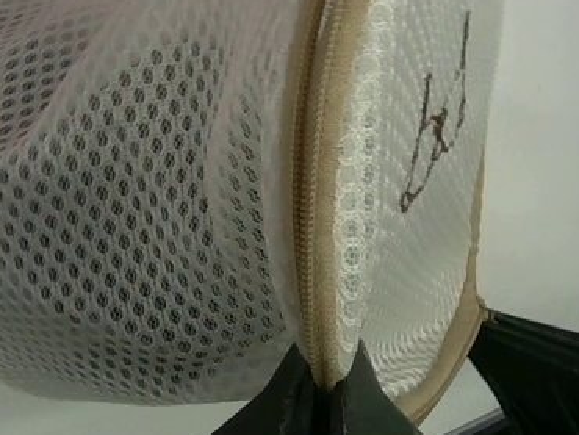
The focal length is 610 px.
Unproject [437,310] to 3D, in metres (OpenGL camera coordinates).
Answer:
(0.047, -0.030, -0.189)

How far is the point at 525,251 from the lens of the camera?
21.53 inches

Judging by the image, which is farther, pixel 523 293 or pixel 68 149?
pixel 523 293

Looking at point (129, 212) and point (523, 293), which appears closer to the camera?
point (129, 212)

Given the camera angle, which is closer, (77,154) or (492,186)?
(77,154)

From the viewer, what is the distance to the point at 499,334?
214 millimetres

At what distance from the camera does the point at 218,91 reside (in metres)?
0.130

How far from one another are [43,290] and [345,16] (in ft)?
0.319

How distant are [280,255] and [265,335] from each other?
0.029 metres

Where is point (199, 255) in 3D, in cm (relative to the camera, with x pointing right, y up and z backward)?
(-1.9, -0.9, -13.9)

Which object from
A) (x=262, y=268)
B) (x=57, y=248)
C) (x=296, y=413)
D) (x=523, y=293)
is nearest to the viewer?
(x=296, y=413)

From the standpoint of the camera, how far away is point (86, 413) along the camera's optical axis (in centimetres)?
9.8

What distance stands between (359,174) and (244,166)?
0.91 inches

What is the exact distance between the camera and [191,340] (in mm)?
145

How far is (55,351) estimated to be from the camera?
6.23 inches

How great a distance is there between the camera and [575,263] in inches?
24.84

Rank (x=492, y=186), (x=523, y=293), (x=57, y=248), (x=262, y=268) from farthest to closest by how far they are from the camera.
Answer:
(x=523, y=293) → (x=492, y=186) → (x=57, y=248) → (x=262, y=268)

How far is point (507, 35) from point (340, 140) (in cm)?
42.9

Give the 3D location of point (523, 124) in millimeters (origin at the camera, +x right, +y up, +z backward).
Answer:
(205, 82, -517)

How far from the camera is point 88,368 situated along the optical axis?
156mm

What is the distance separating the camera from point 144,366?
12.4 centimetres

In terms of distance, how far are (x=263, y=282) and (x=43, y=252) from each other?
0.187 feet
